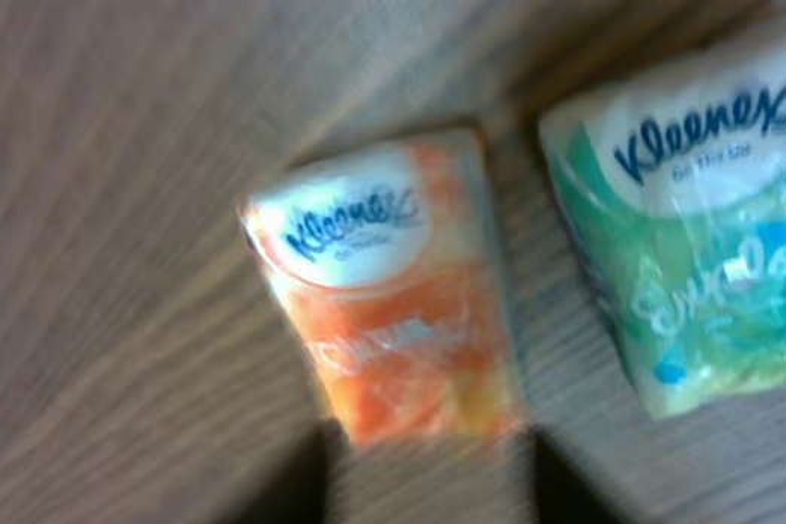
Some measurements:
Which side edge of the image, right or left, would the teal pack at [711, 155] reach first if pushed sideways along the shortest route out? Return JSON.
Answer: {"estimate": "right"}
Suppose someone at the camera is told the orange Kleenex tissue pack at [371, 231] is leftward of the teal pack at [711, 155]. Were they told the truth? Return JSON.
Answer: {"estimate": "yes"}
